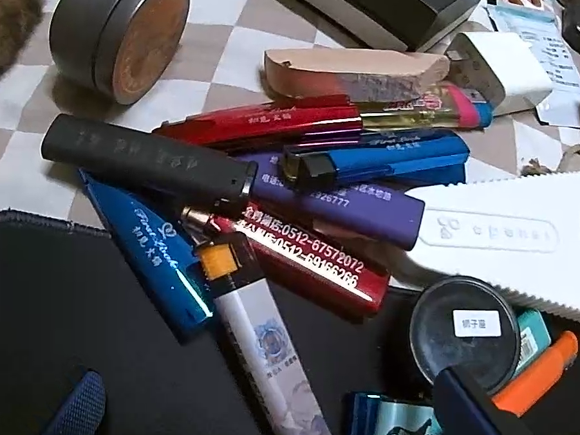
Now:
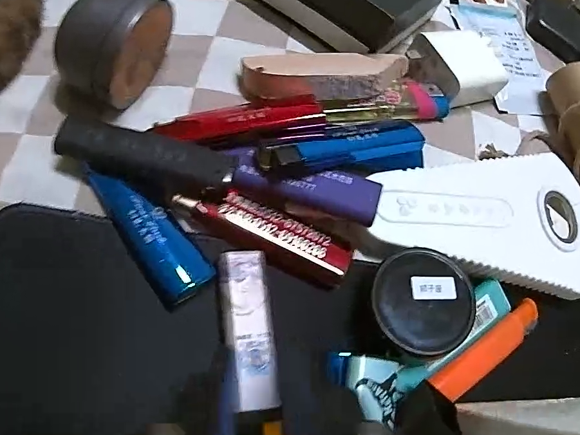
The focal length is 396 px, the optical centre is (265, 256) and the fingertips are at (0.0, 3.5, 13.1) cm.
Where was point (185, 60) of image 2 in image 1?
[200, 52]
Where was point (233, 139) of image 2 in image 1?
[253, 143]
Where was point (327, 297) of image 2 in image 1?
[357, 331]
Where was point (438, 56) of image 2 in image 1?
[480, 58]
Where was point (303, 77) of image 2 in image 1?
[335, 75]
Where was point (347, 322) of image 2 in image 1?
[378, 361]
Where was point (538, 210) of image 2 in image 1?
out of view
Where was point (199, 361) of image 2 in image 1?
[211, 401]
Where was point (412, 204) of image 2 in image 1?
[455, 225]
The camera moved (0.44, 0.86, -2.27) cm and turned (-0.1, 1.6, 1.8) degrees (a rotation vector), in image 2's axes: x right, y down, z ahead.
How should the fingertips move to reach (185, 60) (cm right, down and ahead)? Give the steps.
Same point in image 1: (200, 52)
Lens distortion: too large to triangulate
Depth ≈ 18.4 cm
Right of the camera ≈ -4.2 cm
Down from the camera ≈ -10.1 cm
Offset = (right, down, depth) - fingertips = (-4.2, -10.1, 18.4) - (0.0, 3.5, 13.1) = (-4.2, -13.6, 5.3) cm
Between the fingers? no
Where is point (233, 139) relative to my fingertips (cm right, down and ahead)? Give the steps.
Same point in image 1: (253, 143)
Lens distortion: small
With the camera's turn undone = (253, 143) rotated by (0.1, -1.6, -1.8) degrees = (238, 143)
Shift in x = 238 - 233 = 5 px, too small to triangulate
Depth ≈ 16.4 cm
Right of the camera ≈ -1.4 cm
Down from the camera ≈ -5.0 cm
Offset = (right, down, depth) - fingertips = (-1.4, -5.0, 16.4) - (0.0, 3.5, 13.1) = (-1.4, -8.5, 3.3) cm
Between the fingers? no
